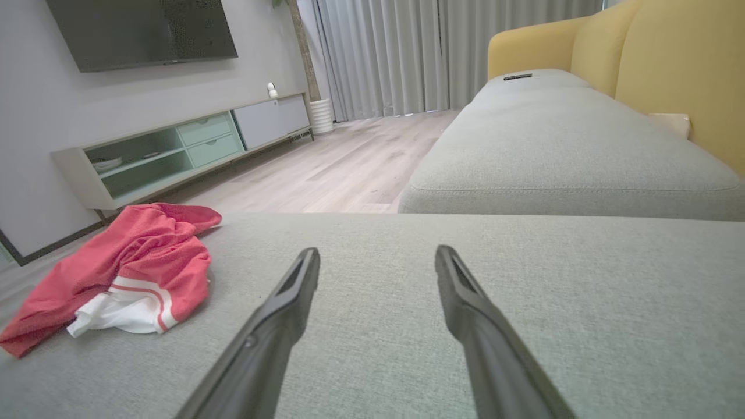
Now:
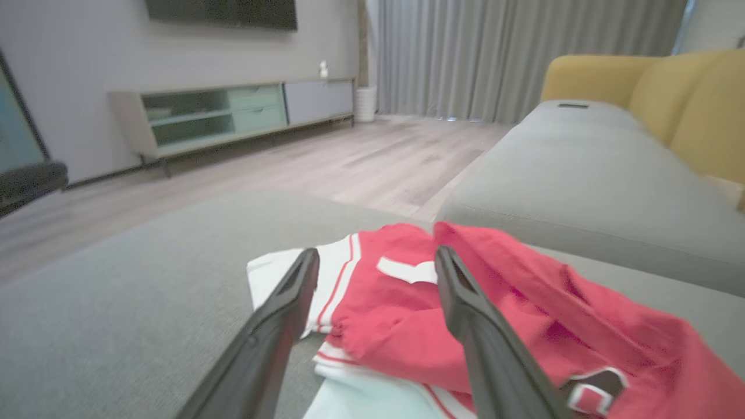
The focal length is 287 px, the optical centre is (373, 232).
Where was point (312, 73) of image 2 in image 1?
[261, 95]
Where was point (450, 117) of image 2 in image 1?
[407, 113]
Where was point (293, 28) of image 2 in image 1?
[233, 54]
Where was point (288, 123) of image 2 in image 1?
[246, 149]
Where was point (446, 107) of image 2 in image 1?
[401, 104]
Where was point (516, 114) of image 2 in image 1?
[469, 98]
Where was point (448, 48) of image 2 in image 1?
[390, 46]
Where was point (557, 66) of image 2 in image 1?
[496, 43]
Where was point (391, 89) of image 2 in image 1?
[344, 96]
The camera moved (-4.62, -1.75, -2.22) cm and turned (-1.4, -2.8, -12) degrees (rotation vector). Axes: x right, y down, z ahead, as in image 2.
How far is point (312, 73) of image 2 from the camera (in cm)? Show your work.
Match in image 1: (261, 95)
Lens distortion: small
Without the rotation = (261, 95) rotated by (1.4, 2.8, 12) degrees = (307, 70)
Parallax in x = 307 - 312 = -5 px, too small to triangulate
Depth by eye ≈ 285.9 cm
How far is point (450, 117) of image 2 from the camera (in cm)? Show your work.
Match in image 1: (407, 113)
Lens distortion: small
Without the rotation = (407, 113) rotated by (1.4, 2.8, 12) degrees = (447, 115)
Parallax in x = 447 - 450 = -3 px, too small to triangulate
Depth by eye ≈ 358.8 cm
